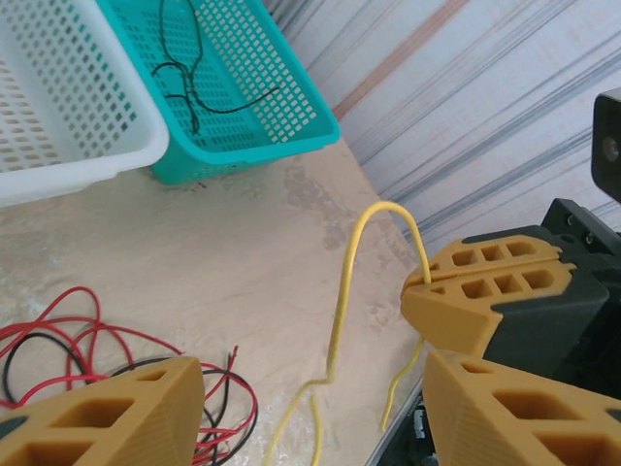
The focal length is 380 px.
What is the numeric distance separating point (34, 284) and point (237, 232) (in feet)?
0.695

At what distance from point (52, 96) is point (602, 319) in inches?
17.57

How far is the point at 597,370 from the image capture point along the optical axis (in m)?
0.154

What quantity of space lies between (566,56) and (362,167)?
1.270 ft

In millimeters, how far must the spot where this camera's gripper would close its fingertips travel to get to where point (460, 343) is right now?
83

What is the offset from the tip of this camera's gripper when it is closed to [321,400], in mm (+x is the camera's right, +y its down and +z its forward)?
(16, 158, 333)

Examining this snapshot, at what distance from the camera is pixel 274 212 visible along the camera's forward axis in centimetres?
51.7

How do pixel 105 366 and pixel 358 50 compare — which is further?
pixel 358 50

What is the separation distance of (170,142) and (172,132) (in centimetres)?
1.4

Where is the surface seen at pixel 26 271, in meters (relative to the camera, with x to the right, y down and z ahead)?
(-0.223, 0.033, 0.299)

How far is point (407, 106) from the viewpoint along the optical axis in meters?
0.720

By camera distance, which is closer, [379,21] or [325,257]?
[325,257]

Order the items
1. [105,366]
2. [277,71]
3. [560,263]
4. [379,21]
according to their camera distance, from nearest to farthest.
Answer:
[560,263], [105,366], [277,71], [379,21]

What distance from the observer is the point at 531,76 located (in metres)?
0.594

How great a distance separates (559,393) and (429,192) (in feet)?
2.318

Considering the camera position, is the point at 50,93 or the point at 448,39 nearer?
the point at 50,93

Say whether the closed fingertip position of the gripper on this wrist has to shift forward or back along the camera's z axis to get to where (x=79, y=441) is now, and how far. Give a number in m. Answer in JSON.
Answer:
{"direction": "back", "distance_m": 0.035}

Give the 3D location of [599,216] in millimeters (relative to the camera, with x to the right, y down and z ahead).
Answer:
(464, -23, 593)

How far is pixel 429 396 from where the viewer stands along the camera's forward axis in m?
0.090

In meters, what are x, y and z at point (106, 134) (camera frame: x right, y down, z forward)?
(-0.181, -0.087, 0.338)

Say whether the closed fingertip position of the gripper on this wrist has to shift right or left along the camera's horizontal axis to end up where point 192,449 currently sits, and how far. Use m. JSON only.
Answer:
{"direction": "left", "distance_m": 0.027}

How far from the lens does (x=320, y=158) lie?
65.3 cm

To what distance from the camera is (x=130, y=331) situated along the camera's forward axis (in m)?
0.326

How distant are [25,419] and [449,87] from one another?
734mm

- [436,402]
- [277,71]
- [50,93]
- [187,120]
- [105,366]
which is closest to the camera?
[436,402]

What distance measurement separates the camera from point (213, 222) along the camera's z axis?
442 mm

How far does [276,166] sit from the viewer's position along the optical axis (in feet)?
1.851
